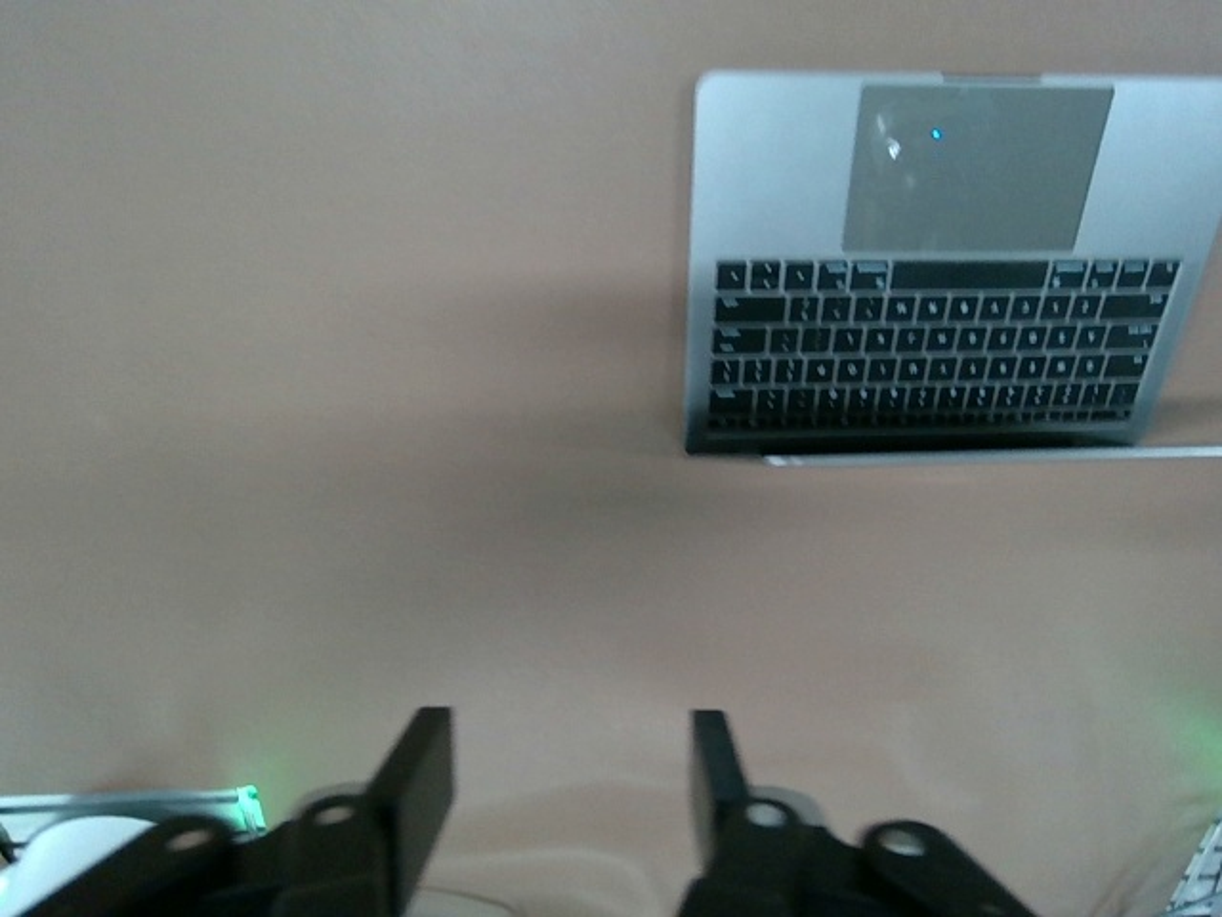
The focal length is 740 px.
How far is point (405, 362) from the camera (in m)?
0.421
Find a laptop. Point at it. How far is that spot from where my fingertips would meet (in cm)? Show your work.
Where the fingertips would meet: pixel (570, 746), depth ≈ 16.4 cm
Laptop: pixel (944, 266), depth ≈ 41.3 cm
Forward = object depth - fingertip depth = 41.3 - 16.4 = 24.9 cm
Right of the fingertips ≈ 19.4 cm
Down from the fingertips ≈ -17.5 cm
Distance = √(forward² + right² + down²) = √(24.9² + 19.4² + (-17.5)²) = 36.1 cm
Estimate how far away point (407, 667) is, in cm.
51.4
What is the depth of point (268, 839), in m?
0.113
